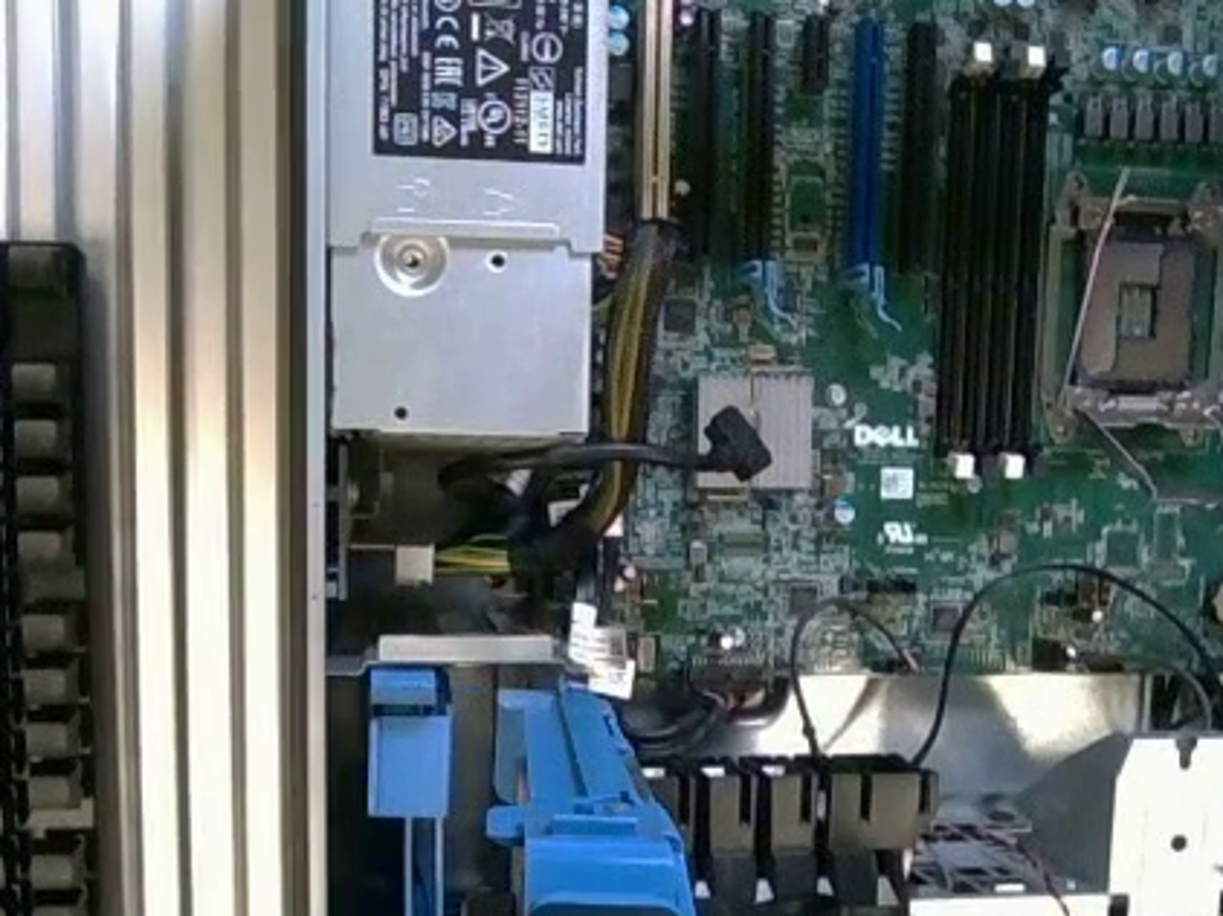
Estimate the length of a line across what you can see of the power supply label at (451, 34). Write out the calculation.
Actual size ~ 5.1 cm
Opposite edges: (375, 34), (589, 34)
Size in the image = 589 - 375 = 214 px
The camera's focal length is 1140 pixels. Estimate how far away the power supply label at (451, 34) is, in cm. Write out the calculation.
Depth = focal length * actual size / size in the image = 1140 * 5.1 / 214 = 27.2 cm
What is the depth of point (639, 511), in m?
0.44
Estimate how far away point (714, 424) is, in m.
0.38
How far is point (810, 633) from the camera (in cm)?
44.9
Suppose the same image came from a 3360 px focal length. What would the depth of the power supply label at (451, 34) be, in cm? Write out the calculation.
Depth = focal length * actual size / size in the image = 3360 * 5.1 / 214 = 80.1 cm
